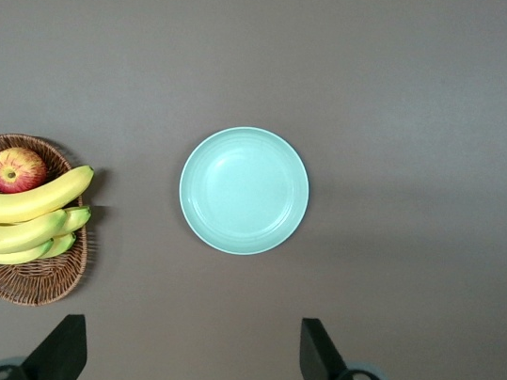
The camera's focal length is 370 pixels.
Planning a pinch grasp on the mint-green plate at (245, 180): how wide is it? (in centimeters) 20 centimeters.
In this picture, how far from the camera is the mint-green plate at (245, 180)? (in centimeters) 58 centimeters.
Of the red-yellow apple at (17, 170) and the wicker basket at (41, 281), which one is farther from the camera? The wicker basket.
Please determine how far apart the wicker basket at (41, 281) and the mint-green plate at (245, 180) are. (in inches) 15 inches.
